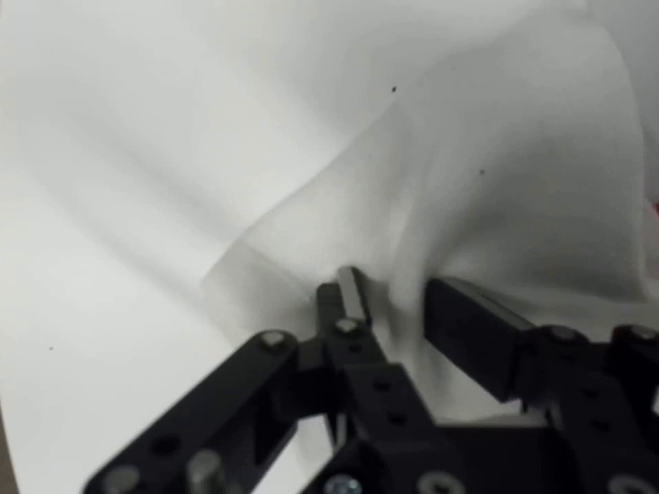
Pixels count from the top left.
[request] Taking depth into account, what's the distance between the towel near 522,137 and the spot at pixel 61,333?
[reply] Around 18.2 centimeters.
[request] The spot at pixel 95,51 vs the spot at pixel 61,333: is the first one farther from the camera? (yes/no)
[reply] no
[request] Which of the towel near 522,137 and the spot at pixel 133,352 is at the front, depth-wise?
[reply] The towel near 522,137 is closest.
[request] How far apart, point to point, are the spot at pixel 133,352 and the spot at pixel 255,347?
[reply] About 9.8 centimeters.
[request] camera to the spot at pixel 533,159 distance pls
[reply] 15.1 centimeters, roughly.
[request] Camera distance of the spot at pixel 255,347?
[reply] The depth is 11.8 centimeters.
[request] In this picture, how far from the camera is the spot at pixel 455,172?
[reply] Depth: 15.4 centimeters.
[request] how far apart the spot at pixel 95,51 and the spot at pixel 533,159
[reply] They're about 14.7 centimeters apart.
